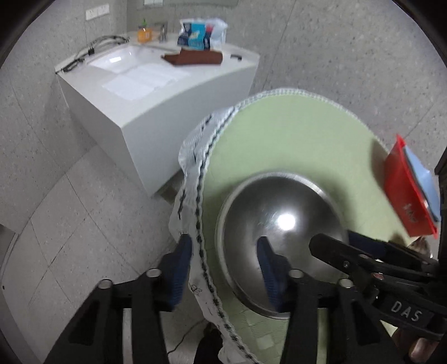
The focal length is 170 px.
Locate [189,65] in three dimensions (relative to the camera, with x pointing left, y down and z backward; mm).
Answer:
(133, -497, -521)

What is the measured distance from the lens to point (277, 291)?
0.07 m

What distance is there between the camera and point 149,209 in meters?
0.99

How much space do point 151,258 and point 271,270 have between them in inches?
38.08

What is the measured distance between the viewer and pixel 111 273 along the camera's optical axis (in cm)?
79.1

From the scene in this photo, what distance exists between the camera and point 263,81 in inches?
23.96

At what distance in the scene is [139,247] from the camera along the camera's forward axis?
0.89 m

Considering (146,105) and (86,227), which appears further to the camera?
(86,227)

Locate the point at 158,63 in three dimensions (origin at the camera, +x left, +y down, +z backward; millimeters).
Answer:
(271, -542, -524)

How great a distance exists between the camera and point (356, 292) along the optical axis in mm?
51

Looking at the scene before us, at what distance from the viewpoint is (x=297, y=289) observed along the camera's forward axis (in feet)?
0.21

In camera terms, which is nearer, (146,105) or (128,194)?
(146,105)

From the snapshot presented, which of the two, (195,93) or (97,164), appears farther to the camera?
(97,164)

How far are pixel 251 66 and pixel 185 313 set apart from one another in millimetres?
1208

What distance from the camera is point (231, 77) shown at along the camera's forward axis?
20.95 inches

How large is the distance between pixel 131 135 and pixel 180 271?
0.42m

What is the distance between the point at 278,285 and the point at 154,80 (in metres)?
0.63

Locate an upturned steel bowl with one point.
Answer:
(279, 224)
